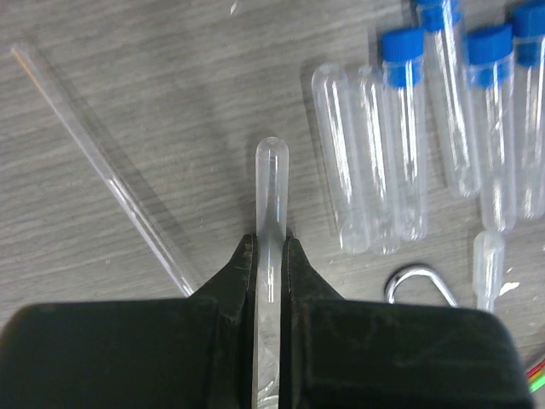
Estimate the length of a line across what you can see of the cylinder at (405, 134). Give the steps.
True size: about 1.3 cm
Endpoints: (392, 135), (425, 133)
Apparent size = sqrt((425 - 392)^2 + (135 - 133)^2) = 33 px
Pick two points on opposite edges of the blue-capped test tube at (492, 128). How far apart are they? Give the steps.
True size: about 1.5 cm
Endpoints: (476, 129), (513, 128)
Apparent size = sqrt((513 - 476)^2 + (129 - 128)^2) = 37 px
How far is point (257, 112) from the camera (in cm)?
12.3
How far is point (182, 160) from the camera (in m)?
0.131
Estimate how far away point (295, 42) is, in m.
0.112
